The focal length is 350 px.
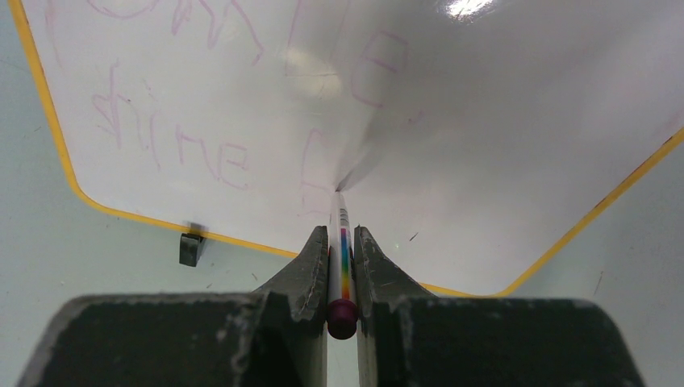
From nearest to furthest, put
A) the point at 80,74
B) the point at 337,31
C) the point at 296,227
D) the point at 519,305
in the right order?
the point at 519,305 → the point at 337,31 → the point at 80,74 → the point at 296,227

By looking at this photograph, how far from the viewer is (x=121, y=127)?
0.206m

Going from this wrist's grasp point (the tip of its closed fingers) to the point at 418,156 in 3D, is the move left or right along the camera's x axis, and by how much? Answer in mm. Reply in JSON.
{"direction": "right", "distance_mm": 44}

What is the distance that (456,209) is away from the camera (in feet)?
0.765

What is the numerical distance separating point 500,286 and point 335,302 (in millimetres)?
241

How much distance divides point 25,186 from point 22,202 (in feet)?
0.042

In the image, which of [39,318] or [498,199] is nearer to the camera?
[498,199]

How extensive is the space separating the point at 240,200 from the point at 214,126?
0.059 metres

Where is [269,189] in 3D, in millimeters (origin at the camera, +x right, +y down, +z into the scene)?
(-51, -4, 232)

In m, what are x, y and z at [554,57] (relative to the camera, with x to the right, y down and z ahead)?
(0.101, -0.066, 0.165)

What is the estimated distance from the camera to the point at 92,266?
0.890ft

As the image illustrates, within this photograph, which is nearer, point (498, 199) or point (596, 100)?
point (596, 100)

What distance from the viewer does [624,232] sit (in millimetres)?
357

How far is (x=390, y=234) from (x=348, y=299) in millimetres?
165

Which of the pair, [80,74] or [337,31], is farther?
[80,74]

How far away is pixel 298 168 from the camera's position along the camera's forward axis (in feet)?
0.718

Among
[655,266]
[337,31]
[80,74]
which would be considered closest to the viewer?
[337,31]

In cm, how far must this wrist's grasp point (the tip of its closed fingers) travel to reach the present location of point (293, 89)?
8.5

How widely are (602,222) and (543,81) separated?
0.260m

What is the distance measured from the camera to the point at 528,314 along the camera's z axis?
0.110ft

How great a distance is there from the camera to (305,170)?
220 millimetres

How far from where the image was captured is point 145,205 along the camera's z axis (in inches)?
9.83

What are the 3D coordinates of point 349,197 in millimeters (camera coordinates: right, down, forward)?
(3, 2, 233)

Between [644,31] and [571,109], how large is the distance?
0.042 metres

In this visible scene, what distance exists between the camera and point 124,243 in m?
0.276

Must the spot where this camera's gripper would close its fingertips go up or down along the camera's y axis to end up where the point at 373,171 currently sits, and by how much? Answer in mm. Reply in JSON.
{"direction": "up", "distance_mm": 32}

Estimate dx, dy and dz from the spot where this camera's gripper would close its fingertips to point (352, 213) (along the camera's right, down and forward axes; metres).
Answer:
(0.006, -0.005, 0.092)
